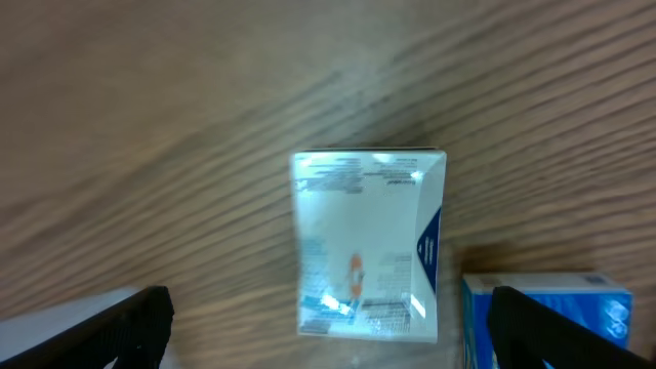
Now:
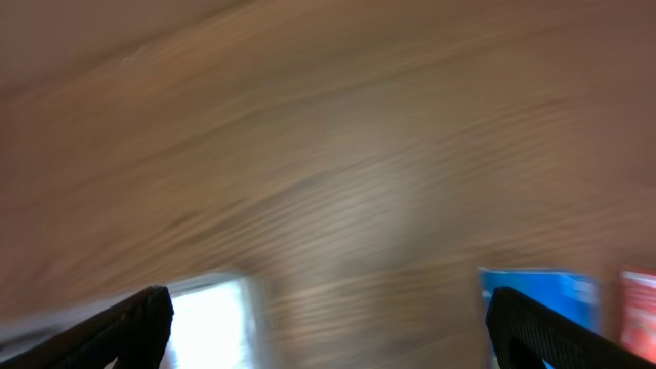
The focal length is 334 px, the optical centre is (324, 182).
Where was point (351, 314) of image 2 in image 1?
[272, 338]
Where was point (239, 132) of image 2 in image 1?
[64, 69]
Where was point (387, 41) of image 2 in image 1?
out of view
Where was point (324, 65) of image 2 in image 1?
out of view
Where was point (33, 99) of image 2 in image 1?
out of view
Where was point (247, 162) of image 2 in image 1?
[88, 122]
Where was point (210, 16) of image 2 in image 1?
out of view
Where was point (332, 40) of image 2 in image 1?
out of view
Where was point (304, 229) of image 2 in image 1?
[193, 225]
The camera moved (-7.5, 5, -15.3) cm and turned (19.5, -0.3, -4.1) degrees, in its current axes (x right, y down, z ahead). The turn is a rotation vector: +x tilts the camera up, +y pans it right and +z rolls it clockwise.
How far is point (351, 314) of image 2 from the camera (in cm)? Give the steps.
In image 1: (272, 338)
Lens distortion: small
Without the rotation = (272, 338) rotated by (-19.5, 0.3, 4.1) degrees = (241, 504)
Parallax in y = 504 - 314 = 190 px
Pixels from centre = 504 - 182 = 322 px
Depth = (focal length * move down - pixels from centre * move ahead) / parallax = (334 * 5 - 322 * (-15.3)) / 190 = (1670 - (-4926.6)) / 190 = 6596.6 / 190 = 34.7 cm
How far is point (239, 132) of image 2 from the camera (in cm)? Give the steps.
In image 1: (64, 69)
Lens distortion: small
Without the rotation = (64, 69) rotated by (-19.5, 0.3, 4.1) degrees = (87, 170)
Parallax in x = 87 - 239 = -152 px
Pixels from centre = 87 - 324 = -237 px
Depth = (focal length * move right - pixels from centre * move ahead) / parallax = (334 * (-7.5) - (-237) * (-15.3)) / (-152) = (-2505 - 3626.1) / (-152) = -6131.1 / (-152) = 40.3 cm
